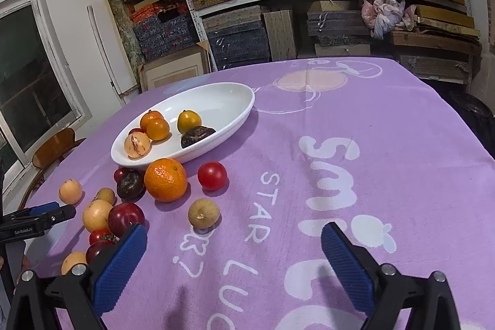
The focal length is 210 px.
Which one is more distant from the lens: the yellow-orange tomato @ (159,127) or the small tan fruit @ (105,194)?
Ranking the yellow-orange tomato @ (159,127) and the small tan fruit @ (105,194) by depth, the farther comes out as the yellow-orange tomato.

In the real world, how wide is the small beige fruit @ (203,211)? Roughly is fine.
The physical width of the small beige fruit @ (203,211) comes out to 3 cm.

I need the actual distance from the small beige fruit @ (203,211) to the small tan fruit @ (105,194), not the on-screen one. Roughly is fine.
Straight-line distance, the small beige fruit @ (203,211) to the small tan fruit @ (105,194): 16 cm.

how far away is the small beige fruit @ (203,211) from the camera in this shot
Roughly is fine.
The small beige fruit @ (203,211) has a depth from the camera of 18 cm.

